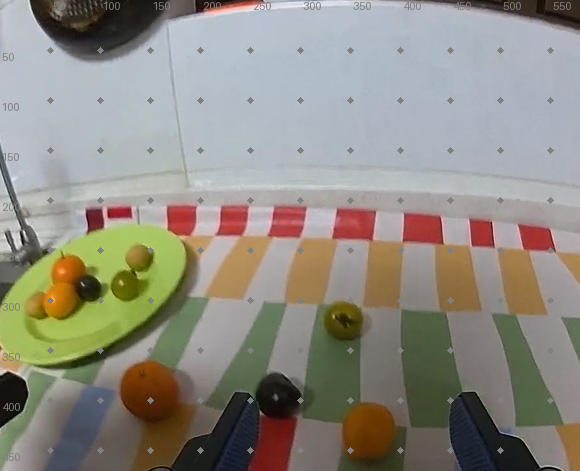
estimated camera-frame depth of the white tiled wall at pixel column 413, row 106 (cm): 39
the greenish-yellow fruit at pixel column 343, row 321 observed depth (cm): 28
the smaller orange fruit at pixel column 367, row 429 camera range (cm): 20
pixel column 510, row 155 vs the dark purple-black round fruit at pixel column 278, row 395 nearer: dark purple-black round fruit at pixel column 278, row 395
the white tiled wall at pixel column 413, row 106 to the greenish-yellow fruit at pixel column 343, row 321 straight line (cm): 24
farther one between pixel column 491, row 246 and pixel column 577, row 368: pixel column 491, row 246
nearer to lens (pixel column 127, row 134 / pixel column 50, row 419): pixel column 50, row 419
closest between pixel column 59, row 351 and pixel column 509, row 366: pixel column 509, row 366
